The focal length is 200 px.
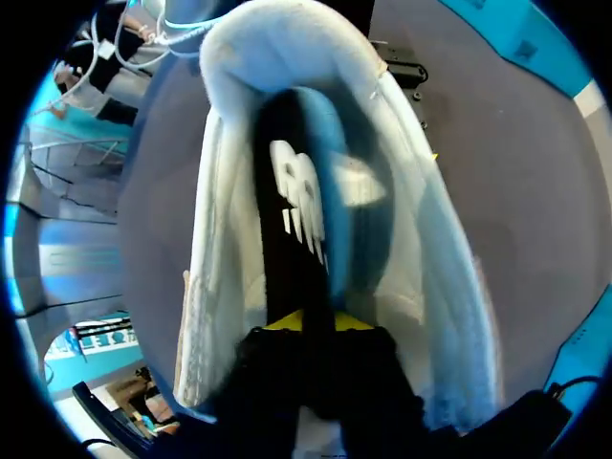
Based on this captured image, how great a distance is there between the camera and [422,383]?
119mm

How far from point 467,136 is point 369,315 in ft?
0.55

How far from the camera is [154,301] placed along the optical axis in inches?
7.06

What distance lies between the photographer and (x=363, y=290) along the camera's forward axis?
0.452 feet

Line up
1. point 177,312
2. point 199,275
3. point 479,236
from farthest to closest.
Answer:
point 177,312 → point 479,236 → point 199,275

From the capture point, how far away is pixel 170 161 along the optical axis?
0.585ft

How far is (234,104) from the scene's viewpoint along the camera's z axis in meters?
0.06

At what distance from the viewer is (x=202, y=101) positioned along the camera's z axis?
0.571 feet

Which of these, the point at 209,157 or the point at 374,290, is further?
the point at 374,290

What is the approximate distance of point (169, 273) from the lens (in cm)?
17.2

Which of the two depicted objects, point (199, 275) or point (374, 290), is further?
point (374, 290)

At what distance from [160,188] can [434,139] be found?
28.6 centimetres

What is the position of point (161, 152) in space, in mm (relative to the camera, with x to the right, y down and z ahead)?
(-205, -107, 185)

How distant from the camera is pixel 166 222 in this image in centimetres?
17.5

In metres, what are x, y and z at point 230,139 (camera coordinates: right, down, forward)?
(-0.033, -0.035, 0.063)

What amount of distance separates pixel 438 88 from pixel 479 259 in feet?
0.51

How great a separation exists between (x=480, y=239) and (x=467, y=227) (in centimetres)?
1.6
